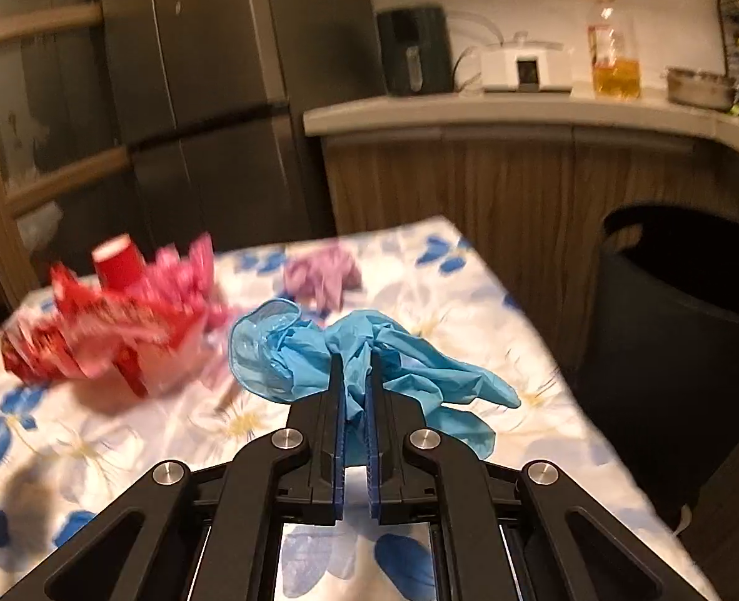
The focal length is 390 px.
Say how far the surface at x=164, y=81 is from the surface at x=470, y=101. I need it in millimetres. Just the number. 828
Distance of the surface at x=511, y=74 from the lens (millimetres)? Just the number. 808
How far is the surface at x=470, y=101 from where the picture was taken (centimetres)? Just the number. 69.3
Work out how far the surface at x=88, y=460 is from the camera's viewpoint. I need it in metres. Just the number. 0.204
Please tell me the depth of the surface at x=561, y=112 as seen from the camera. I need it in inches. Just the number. 24.5
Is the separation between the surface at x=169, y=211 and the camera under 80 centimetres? no
